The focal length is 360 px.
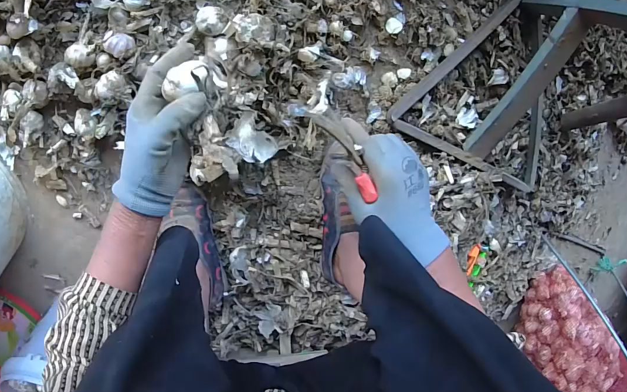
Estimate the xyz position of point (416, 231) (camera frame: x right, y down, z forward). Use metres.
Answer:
(0.110, 0.039, 0.374)

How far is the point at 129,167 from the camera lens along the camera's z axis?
30.2 cm

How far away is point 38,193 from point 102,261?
13.92 inches

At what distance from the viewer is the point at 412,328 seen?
28.3 centimetres

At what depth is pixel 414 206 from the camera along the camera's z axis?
0.375 m

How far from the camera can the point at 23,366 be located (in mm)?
383

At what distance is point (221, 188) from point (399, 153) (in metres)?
0.280

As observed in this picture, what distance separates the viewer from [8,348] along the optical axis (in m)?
0.505

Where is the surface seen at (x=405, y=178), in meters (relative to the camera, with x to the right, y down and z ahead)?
(0.097, -0.016, 0.371)

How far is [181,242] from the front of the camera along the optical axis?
357 millimetres

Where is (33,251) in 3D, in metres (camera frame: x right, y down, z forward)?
(-0.565, 0.136, 0.578)

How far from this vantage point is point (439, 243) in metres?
0.393

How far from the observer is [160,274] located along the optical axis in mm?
290

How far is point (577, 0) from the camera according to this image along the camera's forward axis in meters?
0.327
